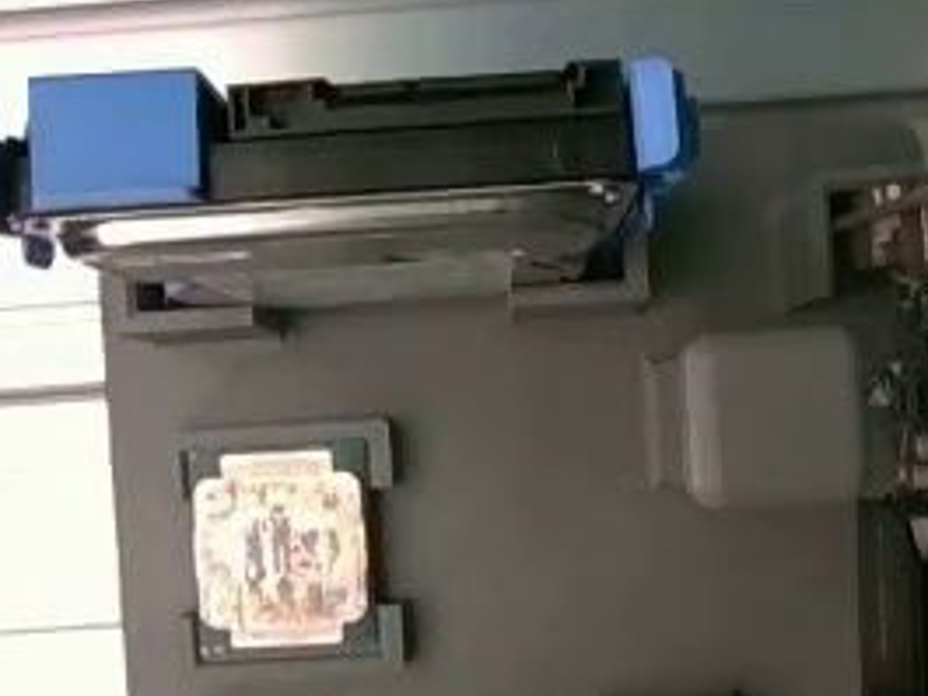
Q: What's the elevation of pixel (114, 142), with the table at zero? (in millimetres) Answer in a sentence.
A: Its height is 159mm.
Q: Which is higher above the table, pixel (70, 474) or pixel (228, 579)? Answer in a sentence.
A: Pixel (228, 579) is higher.
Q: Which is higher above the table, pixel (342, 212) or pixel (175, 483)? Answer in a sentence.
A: Pixel (342, 212) is higher.
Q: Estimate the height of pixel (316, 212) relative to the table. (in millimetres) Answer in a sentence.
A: It's 153mm up.
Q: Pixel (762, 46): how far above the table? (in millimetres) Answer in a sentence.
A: It's 0mm up.
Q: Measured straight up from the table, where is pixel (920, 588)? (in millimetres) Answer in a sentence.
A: It's 81mm up.
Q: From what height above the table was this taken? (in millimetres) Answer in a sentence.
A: It's 368mm up.
